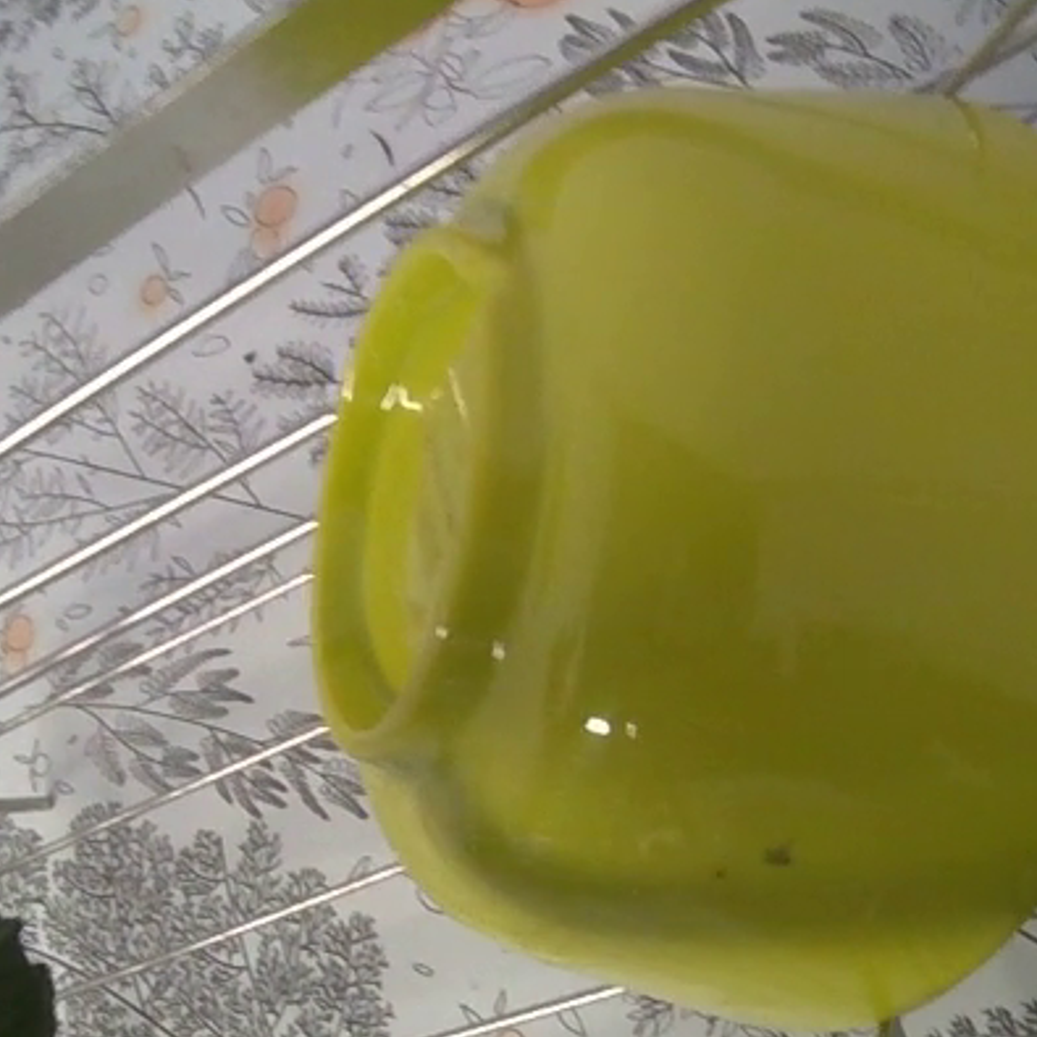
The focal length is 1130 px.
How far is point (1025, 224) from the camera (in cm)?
9.9
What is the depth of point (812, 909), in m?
0.098
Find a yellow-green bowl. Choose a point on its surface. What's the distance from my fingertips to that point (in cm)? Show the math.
Where the fingertips would meet: at (586, 975), depth ≈ 9.5 cm
Yellow-green bowl: at (749, 565), depth ≈ 9.2 cm
Forward = object depth − fingertip depth = 9.2 − 9.5 = -0.3 cm
Right of the fingertips ≈ 1.3 cm
Down from the fingertips ≈ -3.5 cm
Distance = √(forward² + right² + down²) = √((-0.3)² + 1.3² + (-3.5)²) = 3.7 cm
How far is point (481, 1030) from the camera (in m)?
0.220
